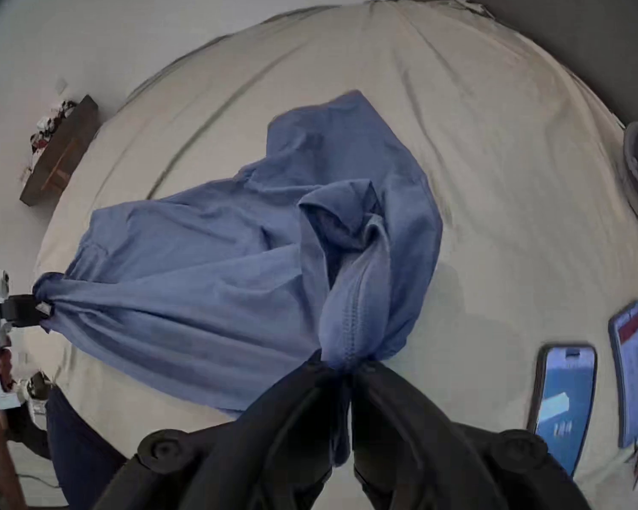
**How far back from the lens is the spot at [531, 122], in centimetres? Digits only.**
21.2

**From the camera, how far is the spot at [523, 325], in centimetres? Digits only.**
14.8

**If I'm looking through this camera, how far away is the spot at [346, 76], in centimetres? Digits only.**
34.0

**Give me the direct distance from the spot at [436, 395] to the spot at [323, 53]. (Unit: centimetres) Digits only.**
60.4

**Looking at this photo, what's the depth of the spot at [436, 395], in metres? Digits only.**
0.152

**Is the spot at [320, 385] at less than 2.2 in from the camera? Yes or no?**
No.

